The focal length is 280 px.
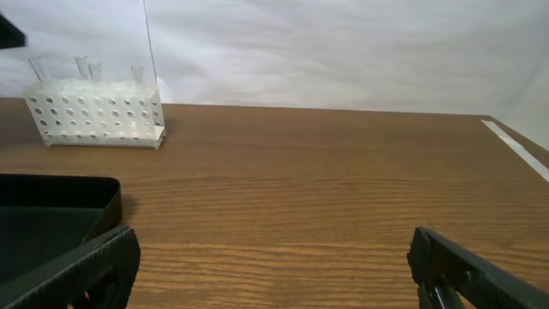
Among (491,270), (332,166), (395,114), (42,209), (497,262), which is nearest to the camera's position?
(491,270)

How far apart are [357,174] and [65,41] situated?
1.949 ft

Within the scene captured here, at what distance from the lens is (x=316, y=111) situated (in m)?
0.629

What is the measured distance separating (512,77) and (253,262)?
2.334 ft

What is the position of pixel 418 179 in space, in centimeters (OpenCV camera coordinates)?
(22.4, 3.5, 43.2)

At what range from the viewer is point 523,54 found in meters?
0.598

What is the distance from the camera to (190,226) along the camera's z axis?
32.5 cm

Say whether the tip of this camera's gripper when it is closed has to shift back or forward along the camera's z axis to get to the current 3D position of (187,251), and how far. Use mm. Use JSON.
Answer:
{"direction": "forward", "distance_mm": 195}

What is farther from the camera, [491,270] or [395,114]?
[395,114]

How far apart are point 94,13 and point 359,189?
0.560 m

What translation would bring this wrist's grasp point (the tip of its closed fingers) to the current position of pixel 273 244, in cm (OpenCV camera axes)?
(0.0, 6.5, 21.1)

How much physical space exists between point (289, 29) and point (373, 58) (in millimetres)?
188

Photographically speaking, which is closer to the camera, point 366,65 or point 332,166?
point 332,166

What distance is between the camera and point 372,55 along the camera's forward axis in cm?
58.3

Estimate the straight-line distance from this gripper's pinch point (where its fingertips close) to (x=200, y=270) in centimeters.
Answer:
20.7

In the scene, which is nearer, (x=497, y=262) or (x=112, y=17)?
(x=497, y=262)

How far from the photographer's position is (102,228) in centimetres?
27.4

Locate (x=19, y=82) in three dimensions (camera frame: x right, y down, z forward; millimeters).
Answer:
(-524, -154, 576)

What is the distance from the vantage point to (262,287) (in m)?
0.265

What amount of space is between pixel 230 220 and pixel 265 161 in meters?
0.136

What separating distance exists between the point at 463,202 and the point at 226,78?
1.565ft

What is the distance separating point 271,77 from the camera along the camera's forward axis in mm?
599

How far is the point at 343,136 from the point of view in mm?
538

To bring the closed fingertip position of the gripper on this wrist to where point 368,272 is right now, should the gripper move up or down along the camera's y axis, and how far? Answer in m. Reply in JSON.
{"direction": "down", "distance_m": 0.088}

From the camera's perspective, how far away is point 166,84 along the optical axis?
593mm

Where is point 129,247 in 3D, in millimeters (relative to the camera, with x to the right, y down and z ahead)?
(-48, 30, 94)

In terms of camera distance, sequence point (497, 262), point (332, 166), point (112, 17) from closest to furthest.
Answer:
1. point (497, 262)
2. point (332, 166)
3. point (112, 17)
